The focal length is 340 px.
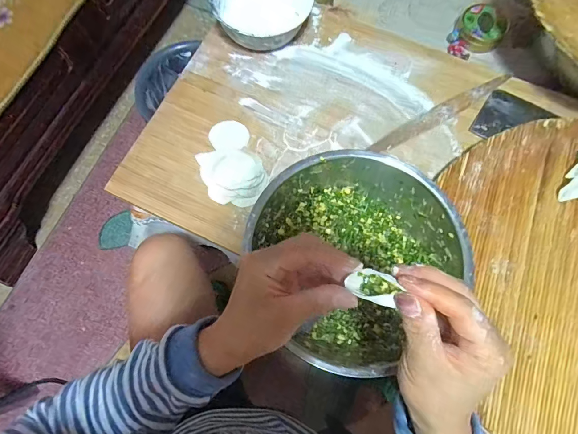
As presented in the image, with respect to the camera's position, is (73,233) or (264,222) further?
(73,233)

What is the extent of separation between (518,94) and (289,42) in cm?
37.3

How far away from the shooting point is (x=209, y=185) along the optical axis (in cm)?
48.2

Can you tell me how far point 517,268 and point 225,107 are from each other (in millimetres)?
472

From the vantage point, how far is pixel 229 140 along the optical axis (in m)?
0.516

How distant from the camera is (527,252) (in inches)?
18.47

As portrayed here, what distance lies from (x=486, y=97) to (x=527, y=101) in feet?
0.209

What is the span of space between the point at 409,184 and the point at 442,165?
0.130 meters

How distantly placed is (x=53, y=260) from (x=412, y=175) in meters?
0.981

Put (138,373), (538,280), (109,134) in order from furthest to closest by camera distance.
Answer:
(109,134) → (538,280) → (138,373)

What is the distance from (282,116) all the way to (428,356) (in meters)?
0.410

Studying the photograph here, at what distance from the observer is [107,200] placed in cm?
99.5

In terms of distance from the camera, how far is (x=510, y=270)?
1.522ft

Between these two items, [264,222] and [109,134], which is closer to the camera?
[264,222]

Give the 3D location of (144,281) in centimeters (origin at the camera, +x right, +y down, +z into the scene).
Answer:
(-21.8, 9.7, 50.3)

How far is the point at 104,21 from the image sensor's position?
884 mm

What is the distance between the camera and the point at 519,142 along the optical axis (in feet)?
1.678

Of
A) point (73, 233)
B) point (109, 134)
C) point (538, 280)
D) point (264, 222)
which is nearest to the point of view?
point (264, 222)

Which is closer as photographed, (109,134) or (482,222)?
(482,222)

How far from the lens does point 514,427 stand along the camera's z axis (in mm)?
412

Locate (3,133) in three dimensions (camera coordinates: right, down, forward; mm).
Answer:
(-637, -186, 734)

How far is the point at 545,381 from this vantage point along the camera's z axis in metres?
0.428

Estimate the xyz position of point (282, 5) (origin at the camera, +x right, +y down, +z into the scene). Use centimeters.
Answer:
(-1.1, -34.3, 56.4)
